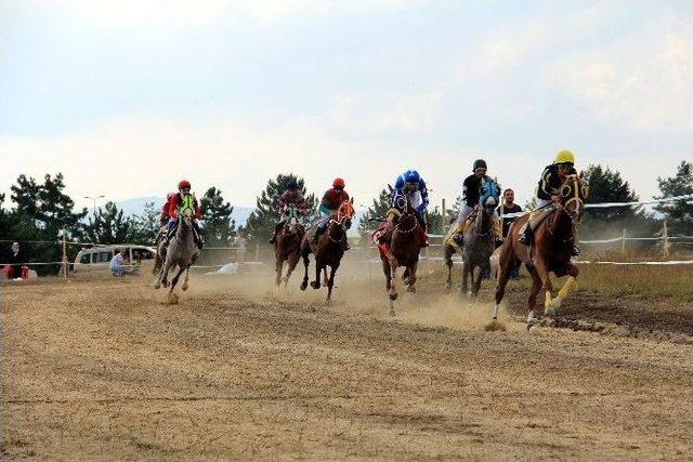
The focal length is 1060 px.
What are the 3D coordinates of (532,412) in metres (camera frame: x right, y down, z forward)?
(1.59, 1.55, 9.08)

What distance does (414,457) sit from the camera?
7348 millimetres

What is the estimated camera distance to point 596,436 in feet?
26.3

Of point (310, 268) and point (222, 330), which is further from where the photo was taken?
point (310, 268)

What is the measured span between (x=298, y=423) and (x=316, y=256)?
17.3m

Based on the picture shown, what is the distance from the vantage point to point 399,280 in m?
32.8

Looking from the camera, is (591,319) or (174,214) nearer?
(591,319)

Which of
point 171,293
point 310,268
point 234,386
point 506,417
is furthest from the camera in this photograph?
point 310,268

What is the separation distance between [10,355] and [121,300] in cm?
1227

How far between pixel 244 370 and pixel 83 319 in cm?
835

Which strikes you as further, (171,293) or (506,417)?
(171,293)

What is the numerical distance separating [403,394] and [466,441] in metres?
2.25

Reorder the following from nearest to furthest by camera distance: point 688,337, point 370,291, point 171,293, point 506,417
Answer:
point 506,417, point 688,337, point 171,293, point 370,291

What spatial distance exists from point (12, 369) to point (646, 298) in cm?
1368

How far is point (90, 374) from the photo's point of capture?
1165cm

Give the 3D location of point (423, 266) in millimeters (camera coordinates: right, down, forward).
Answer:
(2946, 1359, 40438)

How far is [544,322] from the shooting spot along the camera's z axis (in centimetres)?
1933

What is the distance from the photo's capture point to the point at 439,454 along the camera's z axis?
7.43 metres

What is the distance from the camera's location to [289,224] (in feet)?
93.7

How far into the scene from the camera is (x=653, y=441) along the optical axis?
7859mm

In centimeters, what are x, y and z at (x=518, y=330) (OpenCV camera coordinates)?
(287, 167, 1777)

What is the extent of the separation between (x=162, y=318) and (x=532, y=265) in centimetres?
687

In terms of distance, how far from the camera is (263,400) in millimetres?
9758
